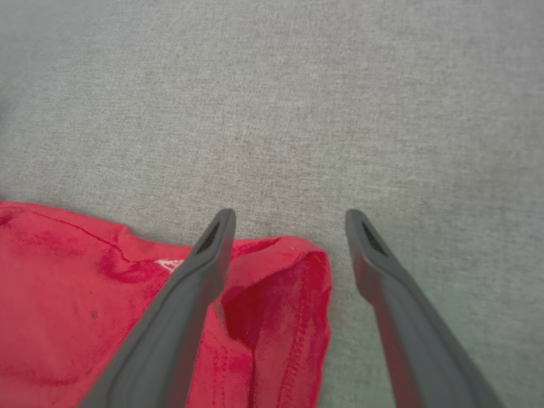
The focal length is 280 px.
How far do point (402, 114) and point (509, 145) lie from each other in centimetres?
5.0

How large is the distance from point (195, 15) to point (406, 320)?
228 millimetres

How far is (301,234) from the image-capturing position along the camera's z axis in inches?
5.13

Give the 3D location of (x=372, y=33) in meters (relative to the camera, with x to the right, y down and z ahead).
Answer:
(0.058, -0.100, 0.155)

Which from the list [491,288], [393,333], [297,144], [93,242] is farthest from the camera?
[93,242]

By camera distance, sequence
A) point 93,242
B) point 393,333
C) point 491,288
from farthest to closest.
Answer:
point 93,242 > point 491,288 > point 393,333

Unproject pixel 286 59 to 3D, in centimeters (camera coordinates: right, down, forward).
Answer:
(0.9, -8.7, 16.3)

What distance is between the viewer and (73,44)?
22.1cm

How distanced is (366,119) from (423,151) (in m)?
0.032

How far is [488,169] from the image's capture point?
0.119m

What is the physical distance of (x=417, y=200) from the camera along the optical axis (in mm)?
122

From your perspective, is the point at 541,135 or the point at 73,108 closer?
the point at 541,135

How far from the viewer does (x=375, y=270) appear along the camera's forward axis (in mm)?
75

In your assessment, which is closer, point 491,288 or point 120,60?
point 491,288

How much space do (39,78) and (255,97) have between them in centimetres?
18.7

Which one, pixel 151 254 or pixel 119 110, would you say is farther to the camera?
pixel 119 110

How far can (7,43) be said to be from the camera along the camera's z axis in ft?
0.829

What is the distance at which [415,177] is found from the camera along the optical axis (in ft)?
0.411

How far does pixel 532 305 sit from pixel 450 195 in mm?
54

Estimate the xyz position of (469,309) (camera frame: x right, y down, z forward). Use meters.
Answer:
(0.081, 0.043, 0.107)

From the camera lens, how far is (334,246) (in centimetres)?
12.6

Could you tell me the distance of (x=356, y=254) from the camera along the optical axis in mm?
86

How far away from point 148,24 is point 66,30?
0.285 feet
